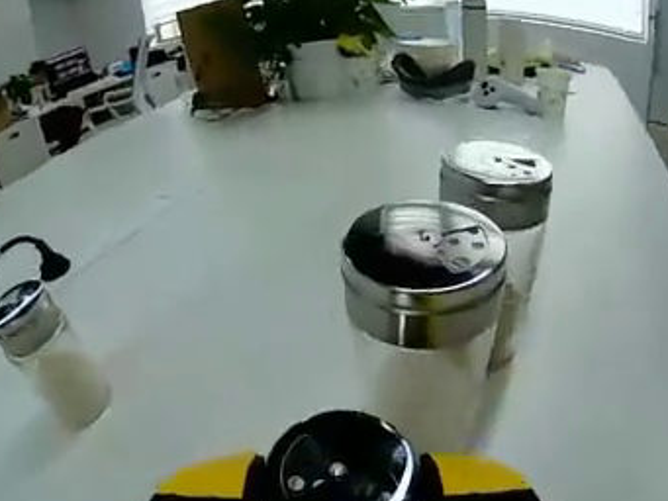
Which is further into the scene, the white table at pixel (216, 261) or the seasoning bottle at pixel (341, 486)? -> The white table
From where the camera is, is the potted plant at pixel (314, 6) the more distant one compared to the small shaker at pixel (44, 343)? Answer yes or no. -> Yes
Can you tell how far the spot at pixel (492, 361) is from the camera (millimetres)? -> 214 mm
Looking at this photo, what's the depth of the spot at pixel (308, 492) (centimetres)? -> 9.4 cm
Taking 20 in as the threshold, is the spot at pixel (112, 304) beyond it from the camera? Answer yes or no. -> No
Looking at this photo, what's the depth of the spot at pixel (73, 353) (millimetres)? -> 201 mm
